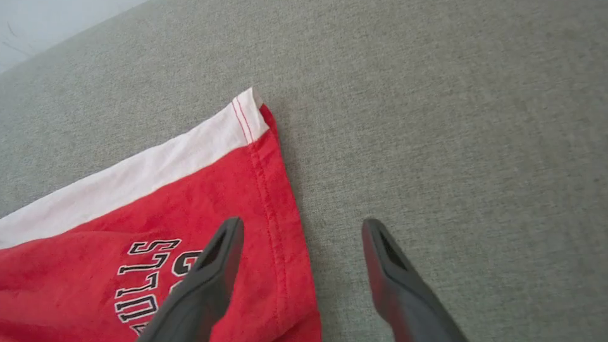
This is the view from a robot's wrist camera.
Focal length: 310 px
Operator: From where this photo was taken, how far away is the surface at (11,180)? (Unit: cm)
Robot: 26.8 centimetres
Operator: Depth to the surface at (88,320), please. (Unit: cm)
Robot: 15.7 centimetres
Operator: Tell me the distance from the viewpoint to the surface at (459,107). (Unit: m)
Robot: 0.175 metres
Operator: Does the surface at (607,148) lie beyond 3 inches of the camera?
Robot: yep
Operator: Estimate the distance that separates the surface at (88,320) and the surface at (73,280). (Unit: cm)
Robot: 2.9 centimetres
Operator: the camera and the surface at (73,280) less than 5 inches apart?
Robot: nope
